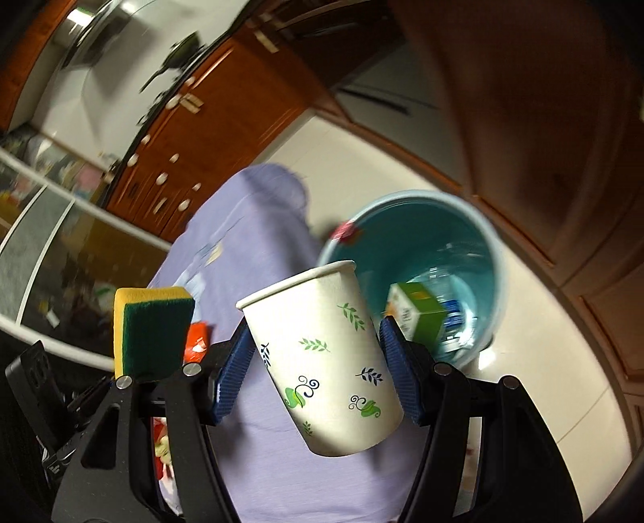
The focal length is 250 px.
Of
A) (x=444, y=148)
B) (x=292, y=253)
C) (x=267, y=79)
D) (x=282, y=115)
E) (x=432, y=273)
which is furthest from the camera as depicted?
(x=282, y=115)

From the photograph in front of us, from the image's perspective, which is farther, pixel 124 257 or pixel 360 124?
pixel 124 257

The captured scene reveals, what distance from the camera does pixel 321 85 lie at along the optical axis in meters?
0.782

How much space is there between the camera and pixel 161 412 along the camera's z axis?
0.061 metres

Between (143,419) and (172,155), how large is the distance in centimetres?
146.1

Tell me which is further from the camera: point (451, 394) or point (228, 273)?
point (228, 273)

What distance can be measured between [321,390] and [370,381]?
20mm

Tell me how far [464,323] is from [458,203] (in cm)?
25.0

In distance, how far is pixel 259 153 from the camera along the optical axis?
1.376 meters

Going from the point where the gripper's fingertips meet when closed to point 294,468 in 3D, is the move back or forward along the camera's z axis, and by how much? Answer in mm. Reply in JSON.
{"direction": "forward", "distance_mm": 56}

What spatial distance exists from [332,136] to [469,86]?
40.10 inches

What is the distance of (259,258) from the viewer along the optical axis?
1.075 feet

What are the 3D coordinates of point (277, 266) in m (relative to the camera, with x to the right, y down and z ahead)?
(-0.051, 0.008, 0.305)

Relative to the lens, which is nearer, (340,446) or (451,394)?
(451,394)

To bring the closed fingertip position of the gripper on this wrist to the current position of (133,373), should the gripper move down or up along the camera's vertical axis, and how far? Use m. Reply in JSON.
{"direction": "down", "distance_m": 0.061}

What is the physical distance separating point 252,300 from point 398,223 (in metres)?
0.293

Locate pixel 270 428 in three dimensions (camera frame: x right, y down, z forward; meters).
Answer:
(-0.052, 0.183, 0.220)

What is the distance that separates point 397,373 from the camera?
0.089 m

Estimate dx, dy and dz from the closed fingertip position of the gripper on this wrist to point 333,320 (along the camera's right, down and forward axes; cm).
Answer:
(0.4, -1.4, -4.0)

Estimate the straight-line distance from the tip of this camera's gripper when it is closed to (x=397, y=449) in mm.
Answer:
177

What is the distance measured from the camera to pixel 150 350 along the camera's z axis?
0.528 feet

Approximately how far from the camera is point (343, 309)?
3.62 inches

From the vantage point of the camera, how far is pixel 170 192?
1.266 metres

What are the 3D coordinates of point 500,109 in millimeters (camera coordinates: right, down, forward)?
(256, -212, 228)

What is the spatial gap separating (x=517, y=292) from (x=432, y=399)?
0.645 metres

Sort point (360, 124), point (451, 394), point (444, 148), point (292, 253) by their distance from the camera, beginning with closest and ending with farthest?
point (451, 394) → point (292, 253) → point (444, 148) → point (360, 124)

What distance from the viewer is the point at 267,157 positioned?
4.653ft
